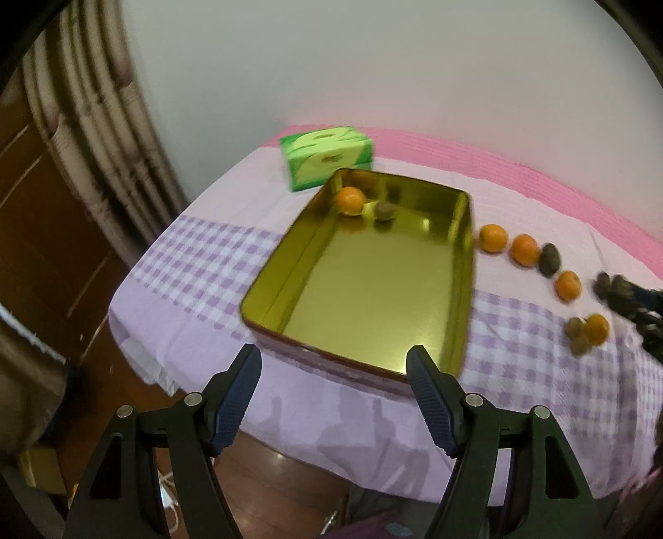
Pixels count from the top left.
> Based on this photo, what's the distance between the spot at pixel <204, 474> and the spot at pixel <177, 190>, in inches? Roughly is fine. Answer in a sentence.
From the spot at pixel <204, 474> to the spot at pixel <177, 190> it is 49in.
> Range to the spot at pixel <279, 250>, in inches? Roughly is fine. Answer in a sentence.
The spot at pixel <279, 250> lies at roughly 9in from the camera.
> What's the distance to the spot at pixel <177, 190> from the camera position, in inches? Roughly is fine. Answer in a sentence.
Looking through the camera, the spot at pixel <177, 190> is about 38in away.
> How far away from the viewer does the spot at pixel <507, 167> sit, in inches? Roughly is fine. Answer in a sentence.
In this image, the depth of the spot at pixel <507, 167> is roughly 16in.
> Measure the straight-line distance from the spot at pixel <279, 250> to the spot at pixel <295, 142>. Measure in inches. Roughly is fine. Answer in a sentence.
A straight line from the spot at pixel <279, 250> to the spot at pixel <295, 142> would be 9in long.
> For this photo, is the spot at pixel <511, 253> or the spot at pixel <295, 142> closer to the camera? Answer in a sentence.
Checking the spot at pixel <511, 253> against the spot at pixel <295, 142>, the one with less depth is the spot at pixel <511, 253>.
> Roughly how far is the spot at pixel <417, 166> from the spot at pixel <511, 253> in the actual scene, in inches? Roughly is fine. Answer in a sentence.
From the spot at pixel <417, 166> to the spot at pixel <511, 253> it is 9in.
